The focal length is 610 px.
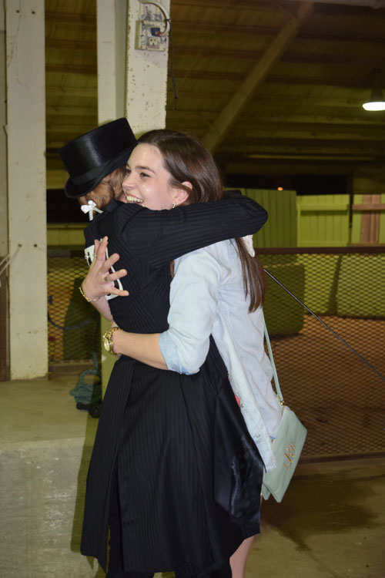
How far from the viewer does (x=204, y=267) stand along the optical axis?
54.6 inches

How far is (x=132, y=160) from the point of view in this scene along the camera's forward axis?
1518 millimetres

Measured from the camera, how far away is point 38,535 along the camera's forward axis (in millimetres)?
2611

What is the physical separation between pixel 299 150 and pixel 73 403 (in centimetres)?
1245

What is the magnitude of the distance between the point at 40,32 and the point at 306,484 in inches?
125

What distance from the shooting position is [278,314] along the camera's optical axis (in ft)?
28.7

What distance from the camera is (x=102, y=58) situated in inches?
120

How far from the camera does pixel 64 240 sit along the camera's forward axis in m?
16.3

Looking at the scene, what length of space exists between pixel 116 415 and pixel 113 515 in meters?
0.25

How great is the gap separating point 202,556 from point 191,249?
0.71 m

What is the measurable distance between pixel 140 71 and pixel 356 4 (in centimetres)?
197

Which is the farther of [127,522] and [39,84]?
[39,84]

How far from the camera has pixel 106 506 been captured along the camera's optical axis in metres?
1.47

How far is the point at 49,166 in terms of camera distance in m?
14.7

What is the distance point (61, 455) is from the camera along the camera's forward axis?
2629 millimetres

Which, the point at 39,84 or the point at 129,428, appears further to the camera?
the point at 39,84

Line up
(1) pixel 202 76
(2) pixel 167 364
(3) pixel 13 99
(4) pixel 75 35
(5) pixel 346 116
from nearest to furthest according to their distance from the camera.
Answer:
(2) pixel 167 364 → (3) pixel 13 99 → (4) pixel 75 35 → (1) pixel 202 76 → (5) pixel 346 116

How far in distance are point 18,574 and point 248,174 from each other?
15.1m

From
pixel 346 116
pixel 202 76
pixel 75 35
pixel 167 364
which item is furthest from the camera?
pixel 346 116

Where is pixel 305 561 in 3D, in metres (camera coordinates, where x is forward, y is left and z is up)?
(2.84, -0.52, -1.26)

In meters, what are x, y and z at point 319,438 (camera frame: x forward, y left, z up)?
(4.77, -0.99, -1.16)

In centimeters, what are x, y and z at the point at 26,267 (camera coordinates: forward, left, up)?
(374, 101, 13)

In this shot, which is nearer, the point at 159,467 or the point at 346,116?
the point at 159,467
